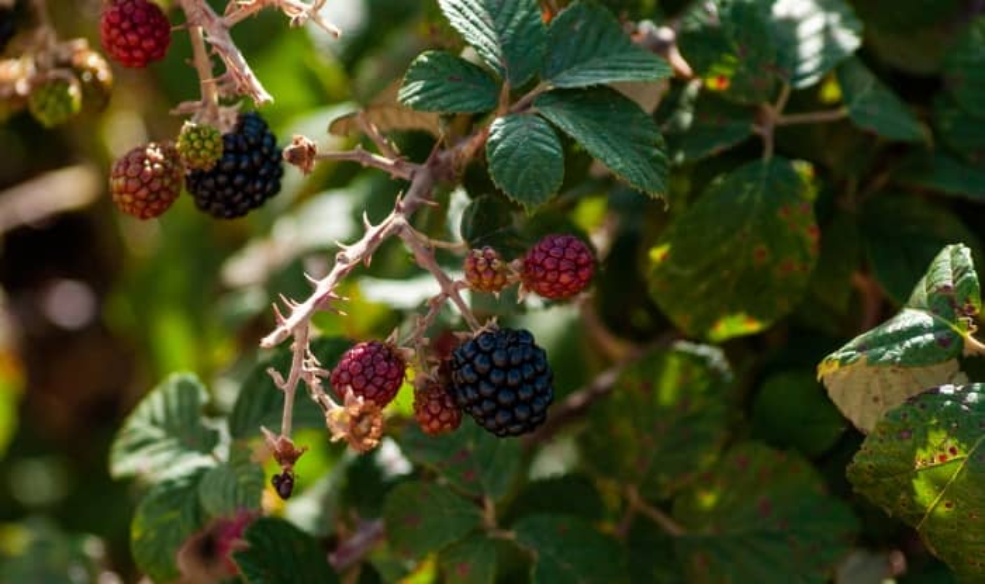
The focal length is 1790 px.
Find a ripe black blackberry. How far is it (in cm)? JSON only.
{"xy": [503, 382], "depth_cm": 30.8}
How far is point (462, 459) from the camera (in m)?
0.372
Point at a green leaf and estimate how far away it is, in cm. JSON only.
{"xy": [908, 344], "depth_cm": 31.0}
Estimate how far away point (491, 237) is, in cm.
34.1
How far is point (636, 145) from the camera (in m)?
0.322
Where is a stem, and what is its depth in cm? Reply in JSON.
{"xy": [204, 79], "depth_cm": 32.8}
